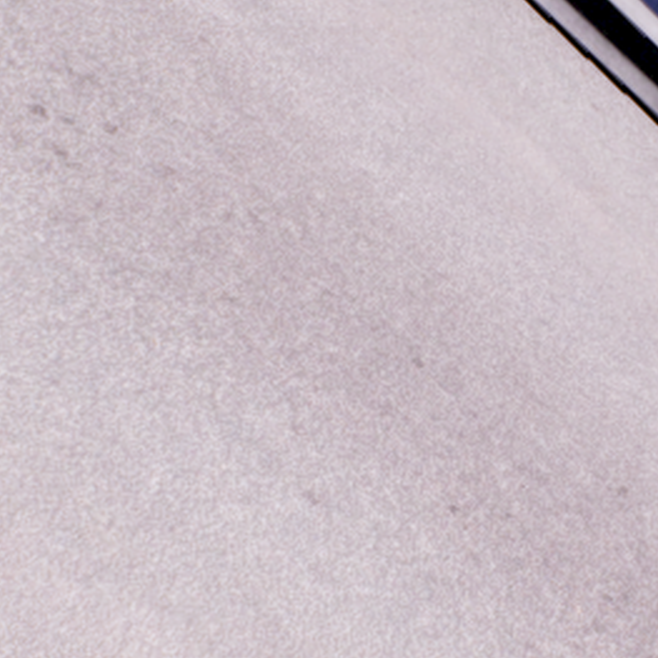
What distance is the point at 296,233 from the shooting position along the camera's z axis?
3.96 m

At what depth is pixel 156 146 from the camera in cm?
390

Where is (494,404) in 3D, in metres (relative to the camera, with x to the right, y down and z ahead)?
(0.84, 0.38, 3.89)

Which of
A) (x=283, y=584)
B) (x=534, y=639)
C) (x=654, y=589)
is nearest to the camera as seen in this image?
(x=283, y=584)

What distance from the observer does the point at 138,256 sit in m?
3.55

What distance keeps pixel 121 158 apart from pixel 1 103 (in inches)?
19.2

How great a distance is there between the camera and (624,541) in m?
3.75

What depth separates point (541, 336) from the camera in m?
4.28

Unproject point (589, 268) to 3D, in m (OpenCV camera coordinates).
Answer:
(1.62, -0.36, 4.76)

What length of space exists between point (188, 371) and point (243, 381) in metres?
0.22

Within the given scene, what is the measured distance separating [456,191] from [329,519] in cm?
221

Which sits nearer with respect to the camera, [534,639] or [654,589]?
[534,639]

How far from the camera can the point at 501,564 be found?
3.42m

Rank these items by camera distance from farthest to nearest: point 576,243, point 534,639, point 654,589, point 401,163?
1. point 576,243
2. point 401,163
3. point 654,589
4. point 534,639

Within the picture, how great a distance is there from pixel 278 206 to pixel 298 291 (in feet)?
1.58

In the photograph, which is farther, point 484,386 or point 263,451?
point 484,386

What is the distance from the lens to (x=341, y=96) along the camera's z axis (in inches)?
182

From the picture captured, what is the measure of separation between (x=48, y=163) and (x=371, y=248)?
146cm

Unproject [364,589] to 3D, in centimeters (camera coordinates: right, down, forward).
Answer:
(15, 104, 313)

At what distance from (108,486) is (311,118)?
2.31 metres

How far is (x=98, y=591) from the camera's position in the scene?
2787 mm

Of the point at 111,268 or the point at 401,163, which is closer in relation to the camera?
the point at 111,268

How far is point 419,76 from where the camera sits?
503 cm
